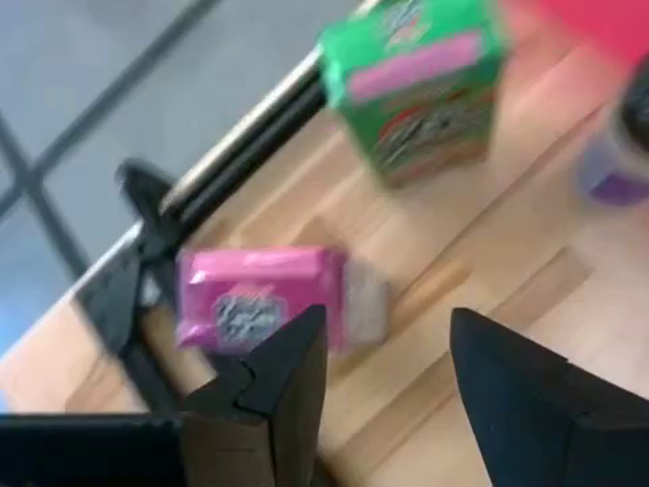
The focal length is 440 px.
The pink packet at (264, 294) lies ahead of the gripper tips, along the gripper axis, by 5.8 centimeters.
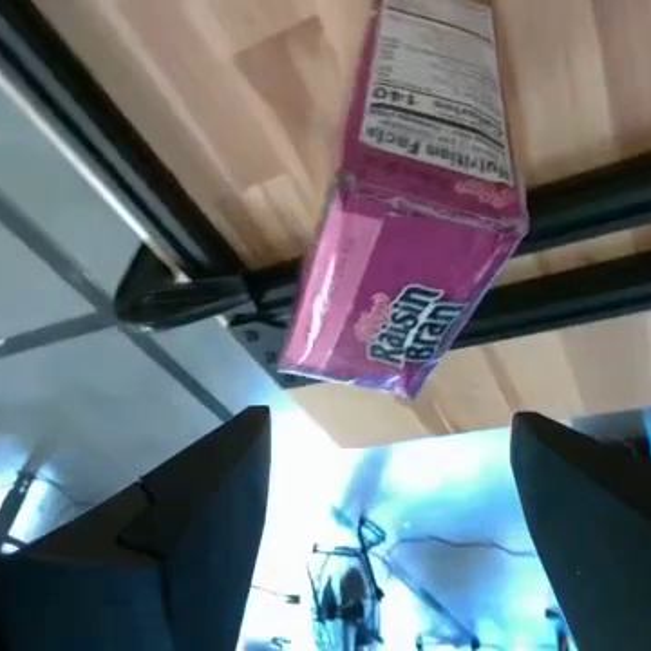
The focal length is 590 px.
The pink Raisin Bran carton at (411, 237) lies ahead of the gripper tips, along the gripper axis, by 2.6 centimeters.
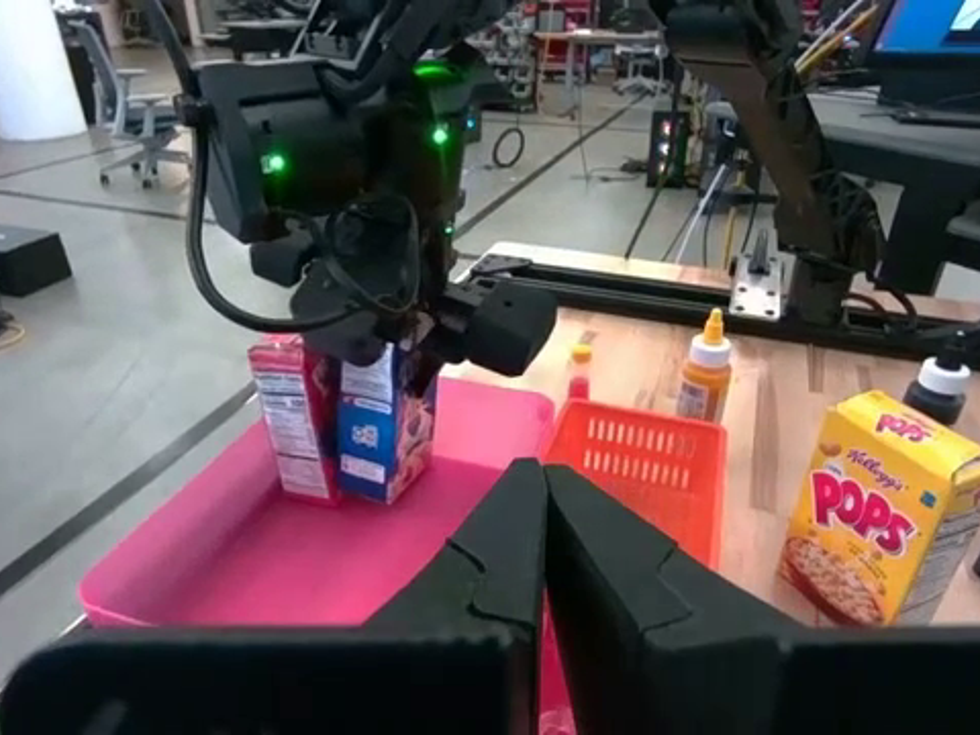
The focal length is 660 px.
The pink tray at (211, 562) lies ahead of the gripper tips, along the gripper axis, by 24.8 centimeters.
